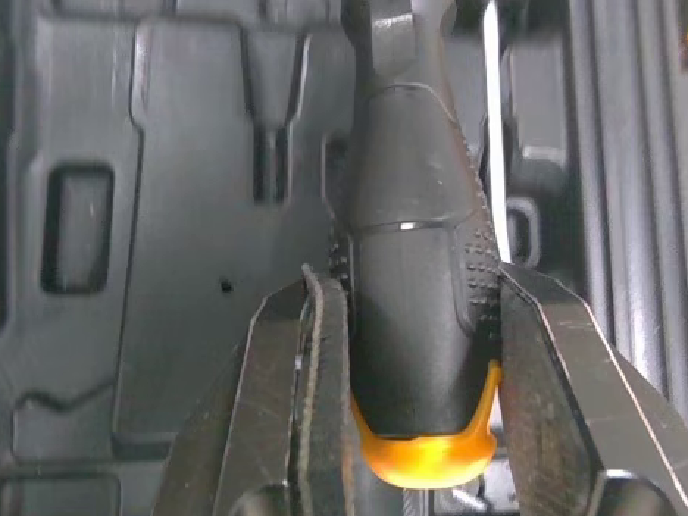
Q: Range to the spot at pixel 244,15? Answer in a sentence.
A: The photo places the spot at pixel 244,15 at a depth of 0.137 m.
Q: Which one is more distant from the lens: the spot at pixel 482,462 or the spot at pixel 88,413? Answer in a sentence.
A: Of the spot at pixel 482,462 and the spot at pixel 88,413, the more distant from the viewpoint is the spot at pixel 88,413.
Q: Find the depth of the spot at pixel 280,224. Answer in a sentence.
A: The camera is separated from the spot at pixel 280,224 by 0.124 m.
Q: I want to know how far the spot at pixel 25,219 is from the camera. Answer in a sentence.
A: Seen from the camera, the spot at pixel 25,219 lies at a depth of 0.127 m.
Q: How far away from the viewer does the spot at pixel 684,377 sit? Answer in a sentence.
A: Seen from the camera, the spot at pixel 684,377 lies at a depth of 0.123 m.
